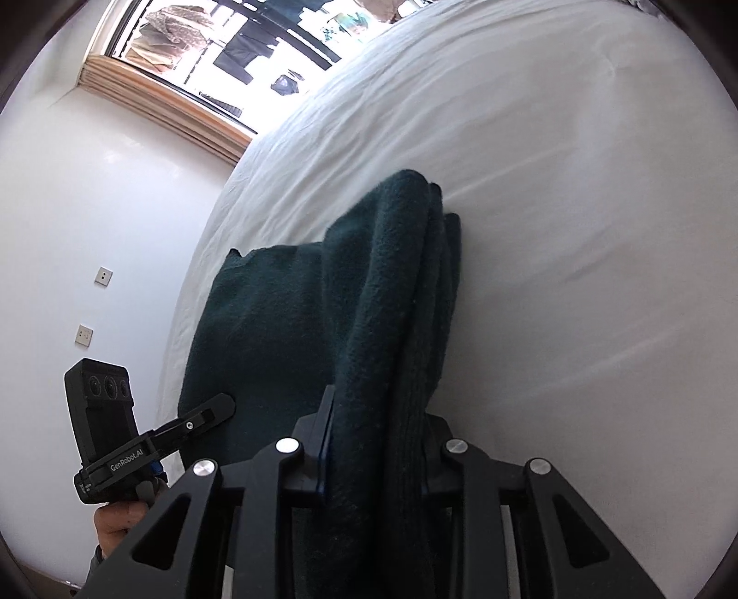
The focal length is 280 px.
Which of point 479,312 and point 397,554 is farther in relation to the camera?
point 479,312

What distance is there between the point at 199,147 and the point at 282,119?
1507mm

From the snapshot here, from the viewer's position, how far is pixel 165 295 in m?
1.31

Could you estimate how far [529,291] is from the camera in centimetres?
11.5

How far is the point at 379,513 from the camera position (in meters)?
0.07

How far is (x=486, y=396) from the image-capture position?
11.2cm

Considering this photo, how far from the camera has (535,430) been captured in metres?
0.09

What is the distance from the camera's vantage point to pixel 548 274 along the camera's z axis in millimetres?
111

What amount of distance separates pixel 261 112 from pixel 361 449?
11.684 feet

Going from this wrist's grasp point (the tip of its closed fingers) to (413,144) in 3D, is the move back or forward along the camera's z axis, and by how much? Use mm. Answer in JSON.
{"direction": "forward", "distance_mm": 84}

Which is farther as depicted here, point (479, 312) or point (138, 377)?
point (138, 377)

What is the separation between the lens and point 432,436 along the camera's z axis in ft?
0.28

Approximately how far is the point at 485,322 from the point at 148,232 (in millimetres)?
1891

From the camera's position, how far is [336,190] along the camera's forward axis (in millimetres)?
263

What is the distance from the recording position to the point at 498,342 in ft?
0.38

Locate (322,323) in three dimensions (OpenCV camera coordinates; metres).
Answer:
(-0.026, 0.003, 0.153)

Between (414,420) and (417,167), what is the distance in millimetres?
190

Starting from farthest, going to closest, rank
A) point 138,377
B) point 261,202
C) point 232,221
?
point 138,377 → point 232,221 → point 261,202

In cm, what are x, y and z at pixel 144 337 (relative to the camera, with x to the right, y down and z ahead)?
(-119.0, 10.4, 113.9)

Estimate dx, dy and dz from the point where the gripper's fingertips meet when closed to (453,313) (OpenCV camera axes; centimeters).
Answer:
(4.1, -3.9, 0.7)

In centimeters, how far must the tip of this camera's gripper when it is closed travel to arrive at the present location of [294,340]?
5.8

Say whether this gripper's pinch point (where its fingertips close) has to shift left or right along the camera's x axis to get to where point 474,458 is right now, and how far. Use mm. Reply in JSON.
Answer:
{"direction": "right", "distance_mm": 28}

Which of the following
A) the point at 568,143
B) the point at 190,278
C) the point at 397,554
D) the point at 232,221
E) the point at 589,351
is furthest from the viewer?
the point at 190,278

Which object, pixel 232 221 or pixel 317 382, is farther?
pixel 232 221

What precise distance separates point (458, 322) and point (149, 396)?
155.1cm

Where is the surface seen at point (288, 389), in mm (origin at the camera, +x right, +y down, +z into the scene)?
(-47, 41, 156)
